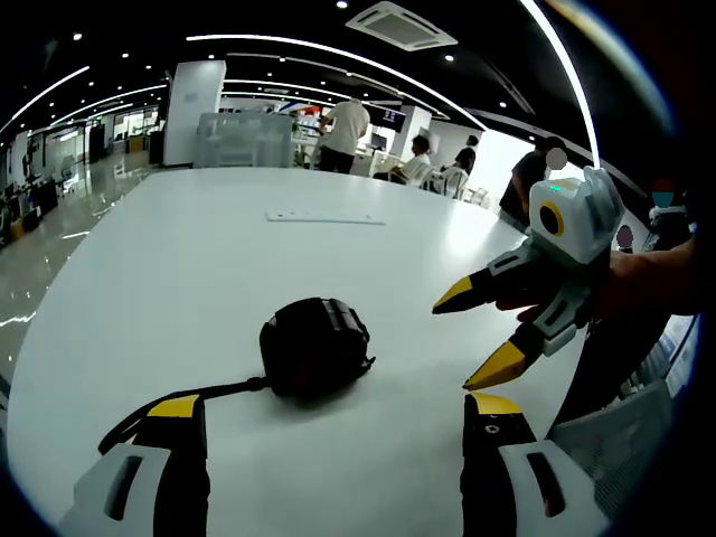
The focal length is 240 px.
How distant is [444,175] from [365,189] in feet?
10.40

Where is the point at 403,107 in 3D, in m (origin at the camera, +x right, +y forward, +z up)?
(1.606, 5.154, 4.840)

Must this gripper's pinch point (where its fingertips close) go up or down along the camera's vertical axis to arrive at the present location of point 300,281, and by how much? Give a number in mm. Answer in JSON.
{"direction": "up", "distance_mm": 60}

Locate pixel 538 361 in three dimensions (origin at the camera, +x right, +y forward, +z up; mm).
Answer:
(339, 297, -139)

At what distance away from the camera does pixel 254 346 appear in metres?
0.23

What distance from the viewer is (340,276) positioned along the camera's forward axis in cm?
35.9

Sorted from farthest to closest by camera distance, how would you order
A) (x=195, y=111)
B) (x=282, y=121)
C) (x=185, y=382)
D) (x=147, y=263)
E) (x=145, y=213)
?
(x=195, y=111)
(x=282, y=121)
(x=145, y=213)
(x=147, y=263)
(x=185, y=382)

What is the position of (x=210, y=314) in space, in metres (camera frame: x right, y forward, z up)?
(-0.153, 0.240, -0.037)

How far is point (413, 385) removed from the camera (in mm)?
230

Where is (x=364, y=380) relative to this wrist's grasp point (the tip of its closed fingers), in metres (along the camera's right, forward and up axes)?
(0.015, 0.108, -0.040)

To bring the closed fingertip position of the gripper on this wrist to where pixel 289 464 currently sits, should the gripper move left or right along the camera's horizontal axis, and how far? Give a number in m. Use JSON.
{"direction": "left", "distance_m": 0.047}

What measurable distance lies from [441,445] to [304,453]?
12.7cm

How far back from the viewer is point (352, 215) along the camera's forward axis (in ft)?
1.96

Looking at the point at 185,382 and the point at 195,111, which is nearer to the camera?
the point at 185,382

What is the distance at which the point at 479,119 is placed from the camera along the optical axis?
441.4 cm

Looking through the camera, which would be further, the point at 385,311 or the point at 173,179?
the point at 173,179

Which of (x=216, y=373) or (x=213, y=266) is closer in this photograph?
(x=216, y=373)

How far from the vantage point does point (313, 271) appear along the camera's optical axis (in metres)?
0.35

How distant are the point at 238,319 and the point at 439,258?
1.428 feet

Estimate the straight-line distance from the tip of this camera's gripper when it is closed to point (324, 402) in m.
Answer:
0.10

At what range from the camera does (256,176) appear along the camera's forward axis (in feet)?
2.46

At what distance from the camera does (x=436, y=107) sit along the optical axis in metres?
4.88

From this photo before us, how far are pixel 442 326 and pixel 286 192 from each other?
0.55 m

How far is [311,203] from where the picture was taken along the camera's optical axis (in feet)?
2.00

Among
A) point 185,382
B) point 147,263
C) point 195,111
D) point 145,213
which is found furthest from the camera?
point 195,111

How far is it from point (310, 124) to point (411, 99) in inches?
111.40

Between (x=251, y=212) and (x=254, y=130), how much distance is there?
2.249 ft
